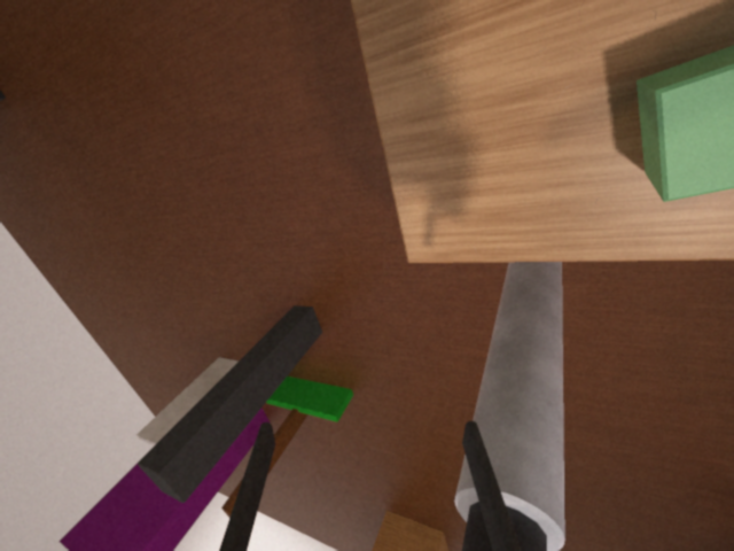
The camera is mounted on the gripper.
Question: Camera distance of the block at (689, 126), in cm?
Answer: 10.4

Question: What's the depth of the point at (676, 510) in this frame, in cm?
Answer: 145.7

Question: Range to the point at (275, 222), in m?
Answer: 1.580

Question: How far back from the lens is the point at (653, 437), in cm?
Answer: 131.8

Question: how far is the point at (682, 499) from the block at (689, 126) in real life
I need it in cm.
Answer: 203.6

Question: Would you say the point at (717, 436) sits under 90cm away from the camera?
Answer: no

